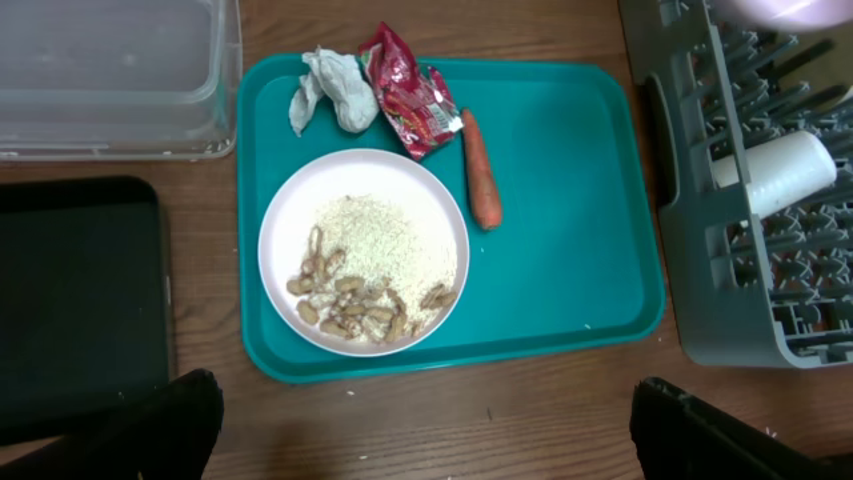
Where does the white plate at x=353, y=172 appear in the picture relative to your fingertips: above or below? In the picture, the white plate at x=353, y=172 is above the fingertips.
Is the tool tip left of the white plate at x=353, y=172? no
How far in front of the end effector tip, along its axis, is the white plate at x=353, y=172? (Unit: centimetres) 32 cm ahead.
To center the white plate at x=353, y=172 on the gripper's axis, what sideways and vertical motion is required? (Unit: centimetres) Move 7 cm left and 5 cm down.
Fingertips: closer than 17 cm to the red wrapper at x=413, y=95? no
